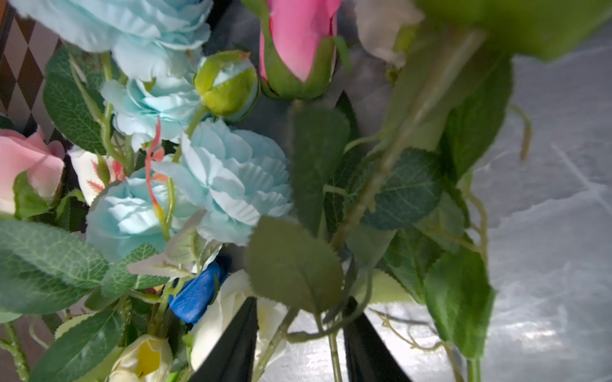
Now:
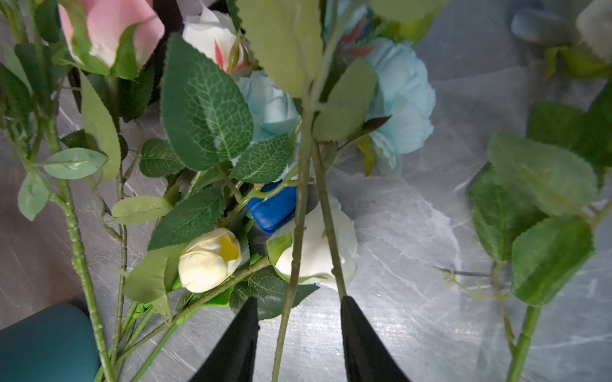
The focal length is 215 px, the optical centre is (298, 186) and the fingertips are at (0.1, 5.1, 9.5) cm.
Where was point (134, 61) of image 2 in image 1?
[39, 198]
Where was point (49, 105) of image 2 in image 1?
out of view
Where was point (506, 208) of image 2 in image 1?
[414, 240]
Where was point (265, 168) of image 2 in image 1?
[145, 277]
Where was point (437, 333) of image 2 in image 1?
out of view
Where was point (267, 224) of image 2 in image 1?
[190, 317]
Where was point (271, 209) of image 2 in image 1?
[189, 302]
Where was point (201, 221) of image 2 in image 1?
[95, 348]
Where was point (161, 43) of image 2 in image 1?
[66, 170]
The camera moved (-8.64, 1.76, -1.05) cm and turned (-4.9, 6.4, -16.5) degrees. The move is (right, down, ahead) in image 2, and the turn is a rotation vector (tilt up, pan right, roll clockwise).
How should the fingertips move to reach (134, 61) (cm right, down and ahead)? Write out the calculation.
In image 1: (39, 198)
Lens distortion: small
Corrected for the turn = (39, 198) rotated by (4.9, -6.4, 16.5) degrees = (-22, 89)
Parallax in x = -22 - 134 = -156 px
Pixels from centre = -22 - 298 = -320 px
Depth = (focal length × move right - pixels from centre × move ahead) / parallax = (215 × (-8.64) - (-320) × (-1.05)) / (-156) = (-1857.6 - 336) / (-156) = -2193.6 / (-156) = 14.1 cm
Right of the camera ≈ -10.8 cm
Down from the camera ≈ -7.7 cm
From the fingertips = (right, down, depth) - fingertips = (-10.8, -7.7, 14.1) - (0.1, 5.1, 9.5) = (-10.9, -12.8, 4.6) cm
Between the fingers? no
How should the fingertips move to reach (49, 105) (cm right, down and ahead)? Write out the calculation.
In image 1: out of view, so can't triangulate
Depth ≈ 14.5 cm
Right of the camera ≈ -16.9 cm
Down from the camera ≈ -5.1 cm
From the fingertips = (right, down, depth) - fingertips = (-16.9, -5.1, 14.5) - (0.1, 5.1, 9.5) = (-17.0, -10.2, 5.0) cm
Between the fingers? no
